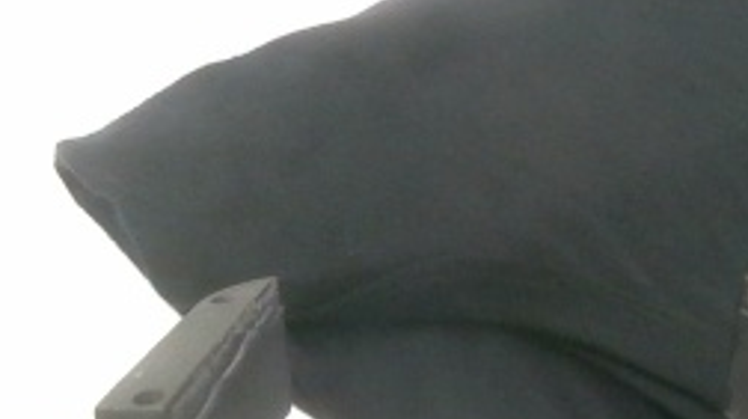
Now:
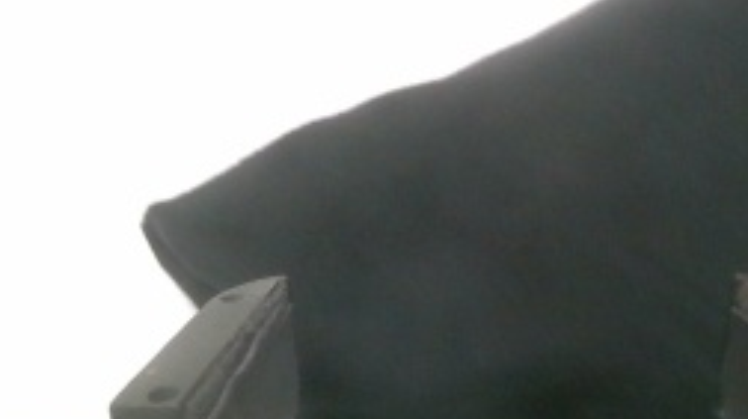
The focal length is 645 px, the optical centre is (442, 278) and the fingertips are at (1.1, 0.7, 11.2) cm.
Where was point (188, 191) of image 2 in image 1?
[101, 130]
